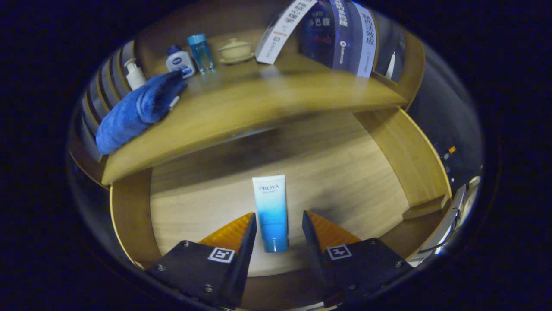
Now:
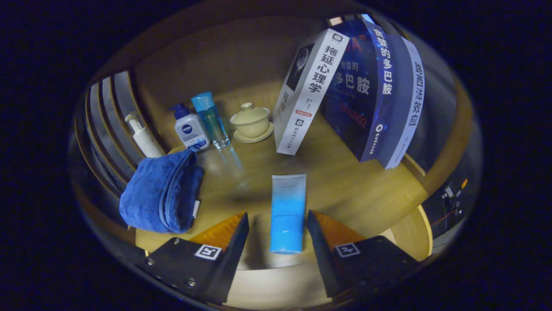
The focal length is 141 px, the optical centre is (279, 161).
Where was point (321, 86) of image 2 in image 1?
[293, 20]
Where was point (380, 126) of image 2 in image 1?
[343, 42]
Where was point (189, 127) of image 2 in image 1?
[179, 59]
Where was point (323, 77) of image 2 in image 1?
[295, 15]
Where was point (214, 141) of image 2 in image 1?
[200, 69]
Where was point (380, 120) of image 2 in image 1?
[342, 38]
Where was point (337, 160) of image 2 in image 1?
[309, 68]
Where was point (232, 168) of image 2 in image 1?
[214, 78]
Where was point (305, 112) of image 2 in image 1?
[281, 33]
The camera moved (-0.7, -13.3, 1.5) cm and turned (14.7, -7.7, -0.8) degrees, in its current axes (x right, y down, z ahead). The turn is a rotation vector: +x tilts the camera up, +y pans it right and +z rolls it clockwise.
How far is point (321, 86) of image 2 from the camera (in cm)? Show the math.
Match in image 1: (293, 20)
Lens distortion: too large to triangulate
Estimated depth: about 15.2 cm
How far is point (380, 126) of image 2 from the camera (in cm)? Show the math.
Match in image 1: (343, 42)
Lens distortion: too large to triangulate
Estimated depth: about 15.0 cm
